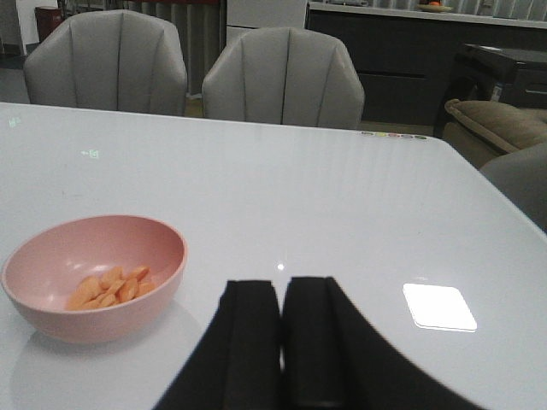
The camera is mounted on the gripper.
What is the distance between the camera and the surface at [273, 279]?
42.7 centimeters from the camera.

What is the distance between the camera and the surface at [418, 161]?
78.2 centimeters from the camera.

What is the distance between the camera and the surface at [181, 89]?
126.0 centimeters from the camera.

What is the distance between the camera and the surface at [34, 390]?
29.4 centimeters from the camera.

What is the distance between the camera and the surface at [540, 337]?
38.5 centimeters from the camera.

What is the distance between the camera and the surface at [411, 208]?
60.2 centimeters from the camera.

